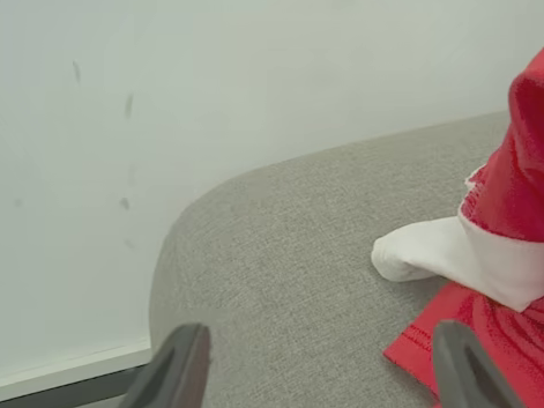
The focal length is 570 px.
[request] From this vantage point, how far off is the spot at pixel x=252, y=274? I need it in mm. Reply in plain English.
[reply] From where the picture was taken, the spot at pixel x=252, y=274 is about 315 mm away.
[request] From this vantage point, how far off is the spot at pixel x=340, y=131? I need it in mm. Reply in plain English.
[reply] From where the picture was taken, the spot at pixel x=340, y=131 is about 566 mm away.
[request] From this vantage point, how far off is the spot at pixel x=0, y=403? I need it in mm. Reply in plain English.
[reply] From where the picture was taken, the spot at pixel x=0, y=403 is about 657 mm away.
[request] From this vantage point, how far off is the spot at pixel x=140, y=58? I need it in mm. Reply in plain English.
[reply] From where the picture was taken, the spot at pixel x=140, y=58 is about 512 mm away.
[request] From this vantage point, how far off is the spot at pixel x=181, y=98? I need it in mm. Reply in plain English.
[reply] From where the picture was taken, the spot at pixel x=181, y=98 is about 532 mm away.
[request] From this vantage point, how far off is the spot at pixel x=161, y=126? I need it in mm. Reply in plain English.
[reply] From where the picture was taken, the spot at pixel x=161, y=126 is about 540 mm away.
